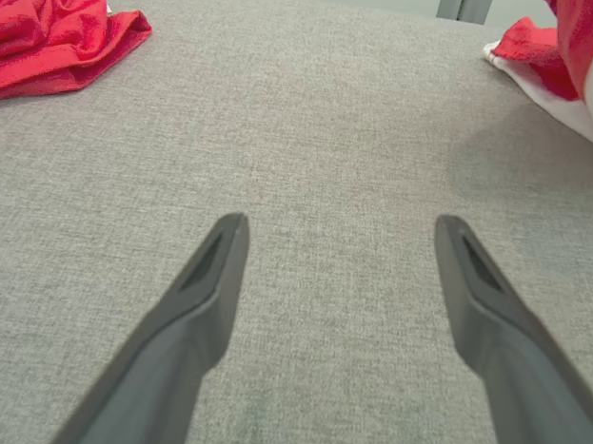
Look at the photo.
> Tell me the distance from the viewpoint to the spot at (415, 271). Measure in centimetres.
roughly 18.4cm
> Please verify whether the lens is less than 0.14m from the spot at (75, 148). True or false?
false
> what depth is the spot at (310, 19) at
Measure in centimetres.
roughly 34.6cm
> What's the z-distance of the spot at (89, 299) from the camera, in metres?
roughly 0.169m
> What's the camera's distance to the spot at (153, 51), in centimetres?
roughly 28.5cm
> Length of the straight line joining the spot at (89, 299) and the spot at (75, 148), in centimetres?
roughly 8.4cm
